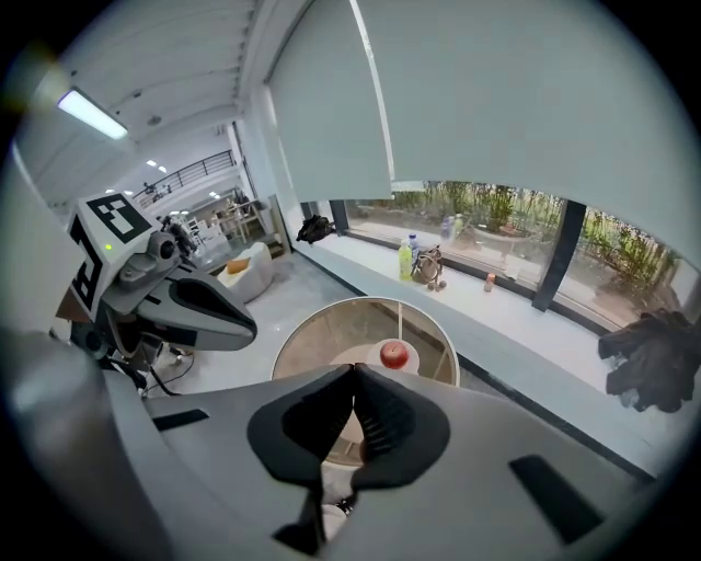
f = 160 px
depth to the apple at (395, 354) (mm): 431
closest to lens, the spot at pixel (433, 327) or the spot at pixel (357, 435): spot at pixel (357, 435)
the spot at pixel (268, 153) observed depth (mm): 1794
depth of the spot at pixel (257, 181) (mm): 2915
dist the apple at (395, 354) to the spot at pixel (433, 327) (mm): 232
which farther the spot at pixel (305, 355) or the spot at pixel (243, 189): spot at pixel (243, 189)
